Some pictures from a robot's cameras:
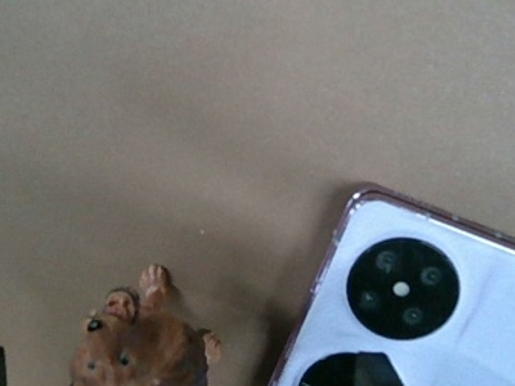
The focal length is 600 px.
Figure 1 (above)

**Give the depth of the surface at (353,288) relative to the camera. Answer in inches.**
7

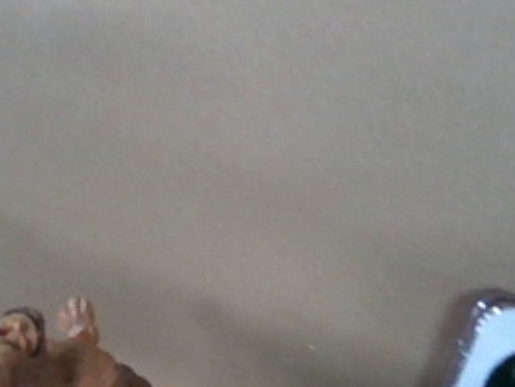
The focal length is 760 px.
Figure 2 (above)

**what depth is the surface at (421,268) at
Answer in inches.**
9

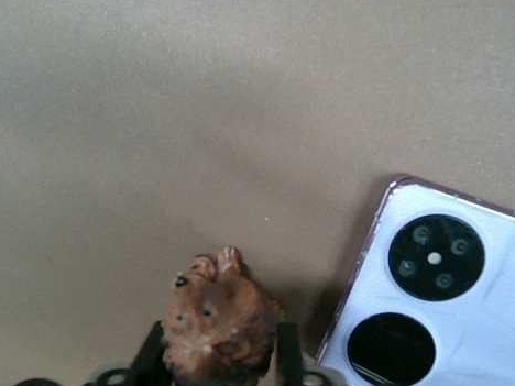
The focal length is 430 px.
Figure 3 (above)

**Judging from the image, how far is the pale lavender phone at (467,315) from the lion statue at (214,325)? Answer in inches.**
4

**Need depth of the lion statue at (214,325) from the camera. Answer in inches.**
5

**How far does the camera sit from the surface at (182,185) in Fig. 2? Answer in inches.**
9

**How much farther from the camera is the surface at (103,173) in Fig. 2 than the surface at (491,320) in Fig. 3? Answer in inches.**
4

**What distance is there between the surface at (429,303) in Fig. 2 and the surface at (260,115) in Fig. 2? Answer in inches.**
3

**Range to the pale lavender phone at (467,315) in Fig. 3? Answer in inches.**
6

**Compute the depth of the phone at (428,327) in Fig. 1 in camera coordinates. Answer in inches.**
7

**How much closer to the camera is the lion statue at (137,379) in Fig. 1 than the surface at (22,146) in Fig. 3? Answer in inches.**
2

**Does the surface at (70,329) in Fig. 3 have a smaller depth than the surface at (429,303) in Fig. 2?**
yes

